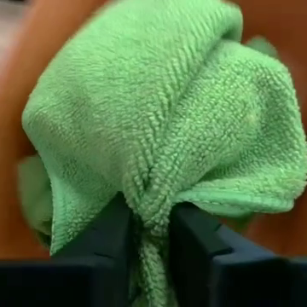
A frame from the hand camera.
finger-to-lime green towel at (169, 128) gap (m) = 0.034
